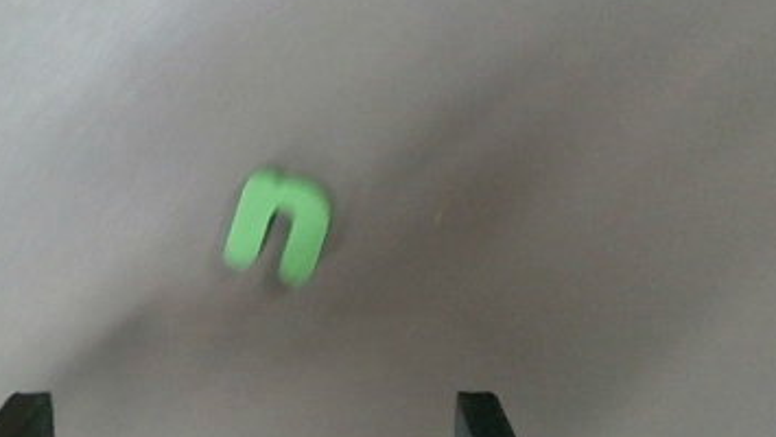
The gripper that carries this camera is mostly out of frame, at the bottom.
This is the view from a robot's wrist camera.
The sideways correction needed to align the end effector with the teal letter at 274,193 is 0.2 cm right.
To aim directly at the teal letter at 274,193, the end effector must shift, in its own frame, up.
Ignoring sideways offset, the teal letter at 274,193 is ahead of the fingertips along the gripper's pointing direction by 5.1 cm.
